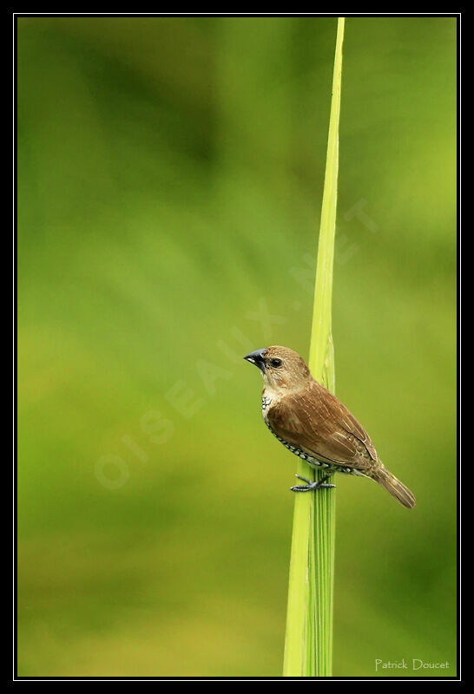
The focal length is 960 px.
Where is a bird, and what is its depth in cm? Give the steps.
Position in the image: (317, 423)
Endpoints: (251, 352), (405, 507)
Span in pixels = √((405 - 251)² + (507 - 352)²) = 218 px
Actual span ≈ 11.2 cm
Distance from the camera = focal length · actual span / span in pixels = 960 · 11.2 / 218 = 49.3 cm
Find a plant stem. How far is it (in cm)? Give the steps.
Position in the image: (314, 507)
Endpoints: (304, 673), (340, 17)
Span in pixels = √((340 - 304)² + (673 - 17)²) = 657 px
Actual span ≈ 29.3 cm
Distance from the camera = focal length · actual span / span in pixels = 960 · 29.3 / 657 = 42.8 cm
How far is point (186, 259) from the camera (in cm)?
63.3
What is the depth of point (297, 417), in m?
0.49
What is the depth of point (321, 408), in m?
0.49
